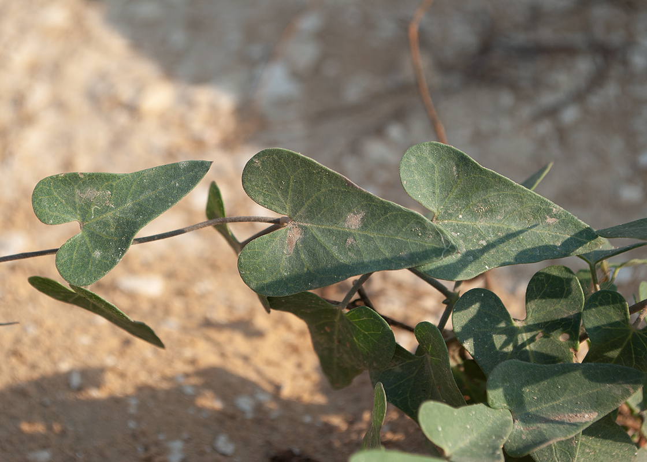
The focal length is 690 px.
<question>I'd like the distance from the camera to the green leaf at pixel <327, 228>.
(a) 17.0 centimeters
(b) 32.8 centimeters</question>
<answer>(a) 17.0 centimeters</answer>
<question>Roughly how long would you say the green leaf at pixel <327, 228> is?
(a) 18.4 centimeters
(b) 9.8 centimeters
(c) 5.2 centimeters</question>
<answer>(c) 5.2 centimeters</answer>
